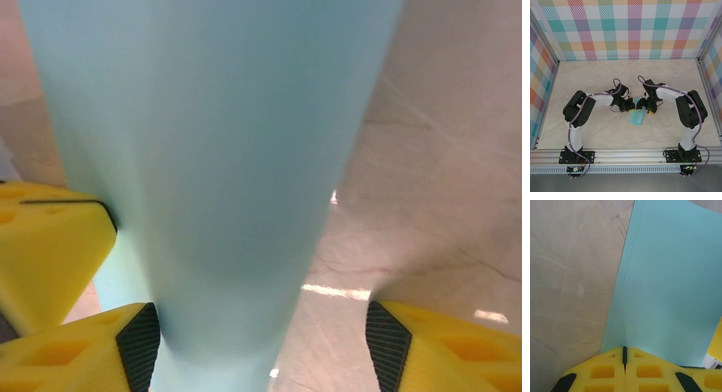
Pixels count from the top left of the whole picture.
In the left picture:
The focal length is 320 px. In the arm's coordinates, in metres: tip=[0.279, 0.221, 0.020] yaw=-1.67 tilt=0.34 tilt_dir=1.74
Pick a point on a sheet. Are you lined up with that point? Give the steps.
Sheet: pixel (213, 163)
Where the gripper would land: (272, 293)
Offset right in the picture ≈ -0.016 m
Offset up in the picture ≈ 0.044 m
Picture right, in the arm's axes = (cos(yaw), sin(yaw)) = (cos(-1.67), sin(-1.67)) = (-0.099, -0.995)
Picture up, in the arm's axes = (-sin(yaw), cos(yaw)) = (0.995, -0.099)
Move = offset right * picture right + offset up * picture up = -0.016 * (-0.099, -0.995) + 0.044 * (0.995, -0.099) = (0.045, 0.012) m
Target = tip + move = (0.279, 0.221) + (0.045, 0.012) = (0.324, 0.233) m
Distance to move = sqrt(0.045^2 + 0.012^2) = 0.047 m
Lined up (within 0.02 m)? 0.047 >= 0.02, so no
